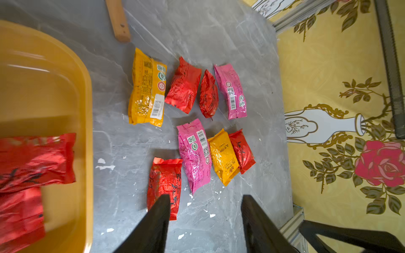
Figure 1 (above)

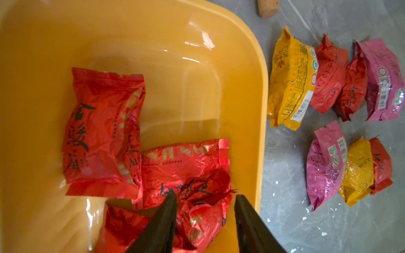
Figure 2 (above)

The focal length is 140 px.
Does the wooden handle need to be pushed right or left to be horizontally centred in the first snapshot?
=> right
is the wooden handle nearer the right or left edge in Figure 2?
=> right
